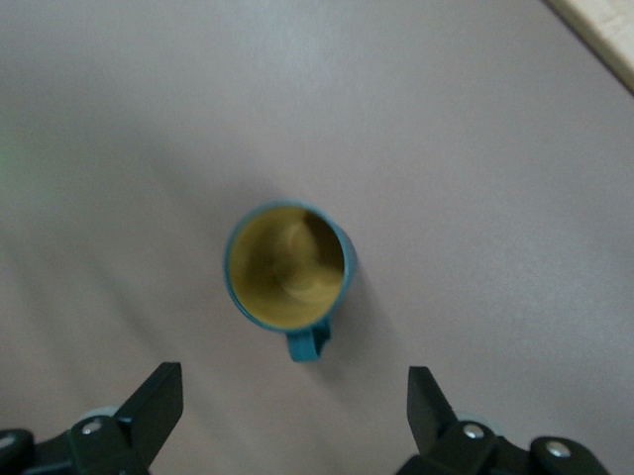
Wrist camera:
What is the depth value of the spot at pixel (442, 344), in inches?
12.3 in
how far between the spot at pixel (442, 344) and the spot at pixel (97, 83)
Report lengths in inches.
15.9 in
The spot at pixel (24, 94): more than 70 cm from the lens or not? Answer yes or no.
No
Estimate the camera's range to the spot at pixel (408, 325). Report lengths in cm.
31.7 cm
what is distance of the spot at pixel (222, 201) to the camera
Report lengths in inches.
13.7 in
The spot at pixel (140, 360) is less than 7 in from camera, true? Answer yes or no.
No
